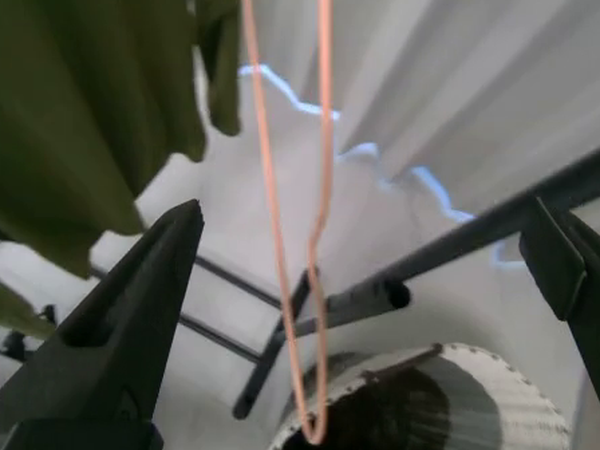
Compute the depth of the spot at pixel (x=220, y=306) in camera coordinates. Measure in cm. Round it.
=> Roughly 108 centimeters from the viewpoint.
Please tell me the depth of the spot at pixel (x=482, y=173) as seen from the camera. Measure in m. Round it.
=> The depth is 1.08 meters.
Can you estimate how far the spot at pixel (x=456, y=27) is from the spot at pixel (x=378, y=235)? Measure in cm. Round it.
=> It comes to 59 centimeters.
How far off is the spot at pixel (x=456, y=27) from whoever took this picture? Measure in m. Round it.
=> The spot at pixel (x=456, y=27) sits about 0.79 meters away.
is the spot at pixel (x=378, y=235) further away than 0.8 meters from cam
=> yes
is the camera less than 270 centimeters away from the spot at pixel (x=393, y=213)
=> yes
